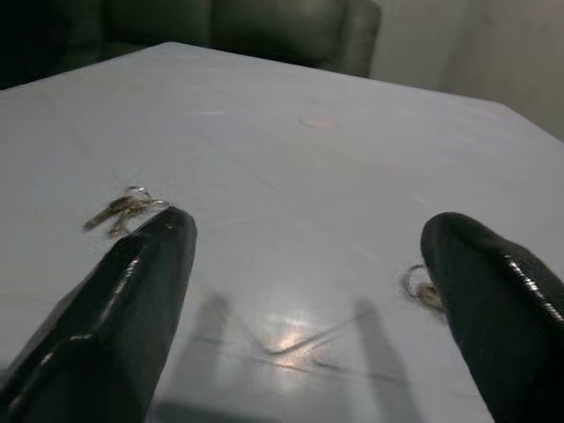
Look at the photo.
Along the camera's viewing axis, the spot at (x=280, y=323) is 18.2 centimetres out.
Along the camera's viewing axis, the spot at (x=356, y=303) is 20.0 centimetres out.
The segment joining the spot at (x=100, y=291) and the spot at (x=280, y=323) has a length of 13.3 centimetres.
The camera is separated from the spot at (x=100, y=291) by 6.1 centimetres.
